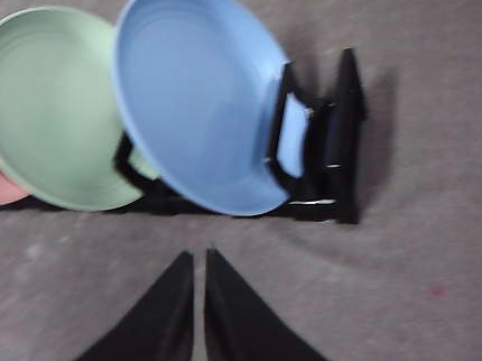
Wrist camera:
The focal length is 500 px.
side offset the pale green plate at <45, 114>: 143 mm left
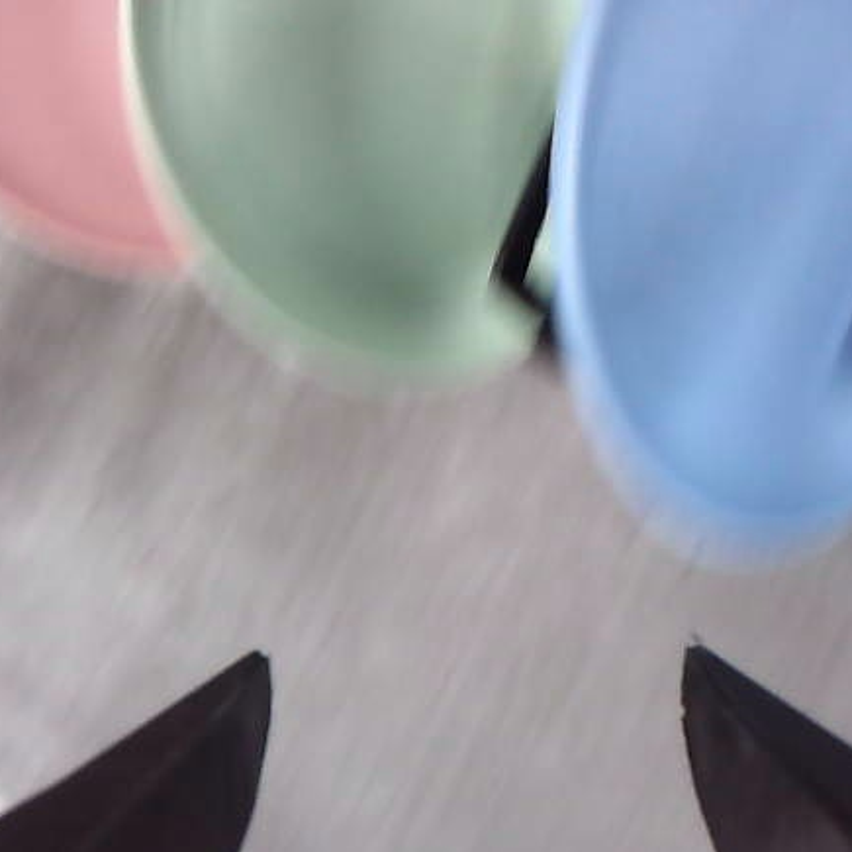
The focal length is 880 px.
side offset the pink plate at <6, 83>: 181 mm left
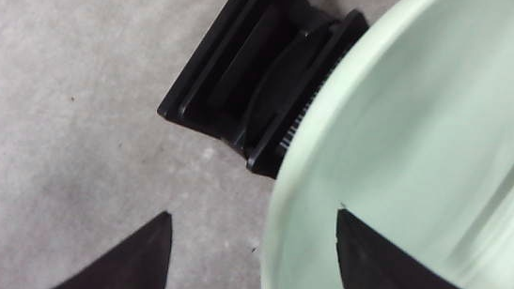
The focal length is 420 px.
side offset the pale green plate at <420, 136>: 71 mm right
